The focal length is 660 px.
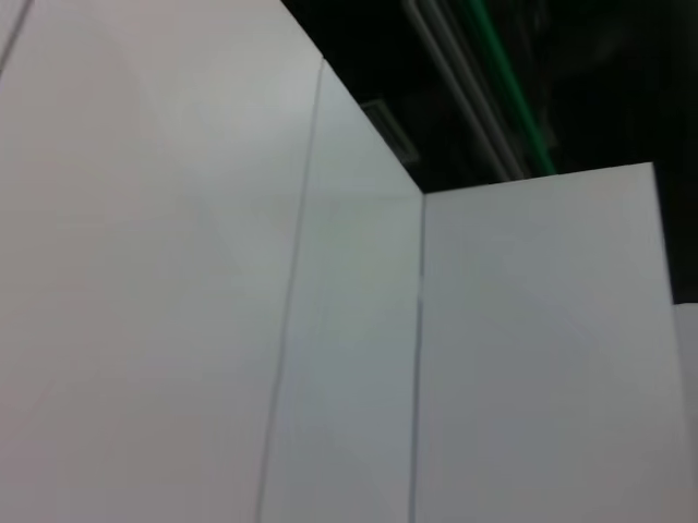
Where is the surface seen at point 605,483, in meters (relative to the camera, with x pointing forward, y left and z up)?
(0.911, -0.358, -0.298)

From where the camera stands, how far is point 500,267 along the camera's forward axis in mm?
1122

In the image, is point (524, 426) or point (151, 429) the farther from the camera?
point (524, 426)

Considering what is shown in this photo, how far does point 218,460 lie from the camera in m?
0.614

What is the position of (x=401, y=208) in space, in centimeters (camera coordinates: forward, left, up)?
(110.9, -10.1, 9.3)

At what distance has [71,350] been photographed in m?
0.481

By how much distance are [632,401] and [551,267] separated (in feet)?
0.811

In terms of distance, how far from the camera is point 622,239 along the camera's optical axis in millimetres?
1083

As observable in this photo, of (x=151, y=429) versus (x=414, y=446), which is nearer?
(x=151, y=429)

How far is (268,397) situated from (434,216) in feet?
2.034

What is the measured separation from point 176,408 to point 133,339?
0.246 feet

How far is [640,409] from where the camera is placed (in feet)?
3.098

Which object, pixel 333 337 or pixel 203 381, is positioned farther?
pixel 333 337

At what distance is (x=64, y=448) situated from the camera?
1.527 feet

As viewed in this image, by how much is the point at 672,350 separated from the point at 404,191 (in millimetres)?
476

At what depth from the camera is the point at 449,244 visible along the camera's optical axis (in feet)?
3.847

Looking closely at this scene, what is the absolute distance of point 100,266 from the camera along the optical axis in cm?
51.6

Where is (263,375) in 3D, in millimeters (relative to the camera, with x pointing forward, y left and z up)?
(692, 82, -116)

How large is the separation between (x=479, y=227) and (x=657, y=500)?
0.509m

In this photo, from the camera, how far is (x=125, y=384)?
0.523m

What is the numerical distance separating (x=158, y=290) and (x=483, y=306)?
0.653 m
